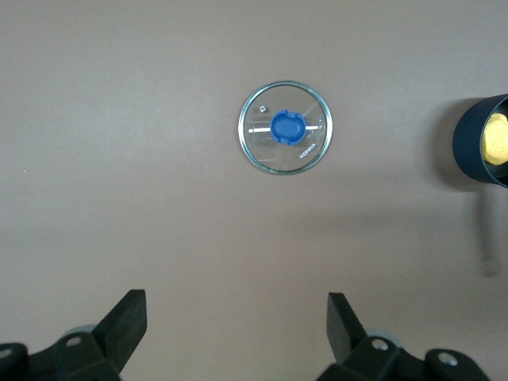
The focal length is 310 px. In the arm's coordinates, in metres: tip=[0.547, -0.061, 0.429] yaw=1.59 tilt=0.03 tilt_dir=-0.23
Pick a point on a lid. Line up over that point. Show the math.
Lid: pixel (284, 125)
Going straight down, the gripper lands at: (252, 200)
Offset right in the picture ~ 0.059 m
Offset up in the picture ~ 0.135 m
Picture right, in the arm's axes = (cos(yaw), sin(yaw)) = (cos(1.59), sin(1.59)) = (-0.019, 1.000)
Picture up, in the arm's axes = (-sin(yaw), cos(yaw)) = (-1.000, -0.019)
Move = offset right * picture right + offset up * picture up = 0.059 * (-0.019, 1.000) + 0.135 * (-1.000, -0.019) = (-0.136, 0.056) m
Target = tip + move = (0.547, -0.061) + (-0.136, 0.056) = (0.411, -0.005) m
Length of the move = sqrt((-0.136)**2 + 0.056**2) = 0.147 m
Lined up before moving (within 0.02 m)? 0.147 >= 0.02, so no
